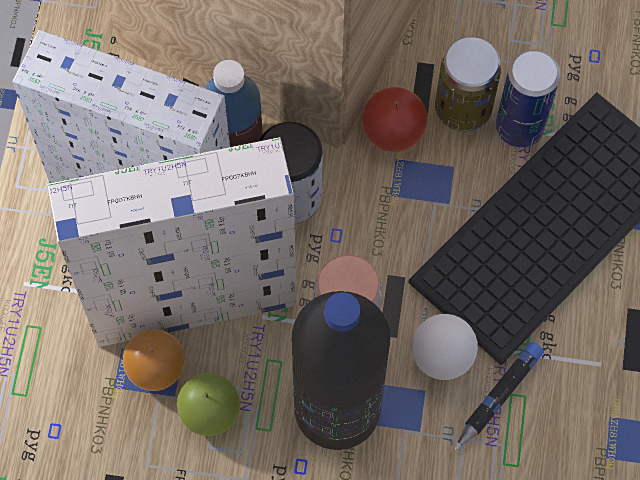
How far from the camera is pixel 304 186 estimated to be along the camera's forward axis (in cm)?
171.6

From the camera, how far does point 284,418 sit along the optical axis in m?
1.729

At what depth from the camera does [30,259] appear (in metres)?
1.790

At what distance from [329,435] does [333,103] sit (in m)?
0.339

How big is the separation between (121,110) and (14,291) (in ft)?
1.066

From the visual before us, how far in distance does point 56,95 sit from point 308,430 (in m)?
0.419

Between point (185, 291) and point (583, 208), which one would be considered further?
point (583, 208)

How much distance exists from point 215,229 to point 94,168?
8.10 inches

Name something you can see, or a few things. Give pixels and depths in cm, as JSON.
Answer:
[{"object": "keyboard", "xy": [540, 231], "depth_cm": 178.9}, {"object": "bottle", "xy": [339, 368], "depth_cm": 148.7}]

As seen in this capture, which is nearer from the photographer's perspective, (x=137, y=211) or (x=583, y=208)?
(x=137, y=211)

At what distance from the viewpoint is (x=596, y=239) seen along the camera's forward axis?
1.783m

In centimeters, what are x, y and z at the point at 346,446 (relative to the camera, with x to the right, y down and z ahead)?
(2.7, 20.7, 170.8)

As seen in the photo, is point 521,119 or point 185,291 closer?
point 185,291

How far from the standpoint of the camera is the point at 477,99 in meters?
1.767

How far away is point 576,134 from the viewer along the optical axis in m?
1.826

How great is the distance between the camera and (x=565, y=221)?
5.881ft

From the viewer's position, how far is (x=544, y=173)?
1.810 meters

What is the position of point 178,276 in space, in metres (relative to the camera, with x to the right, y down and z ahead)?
(-0.134, 0.035, 1.616)
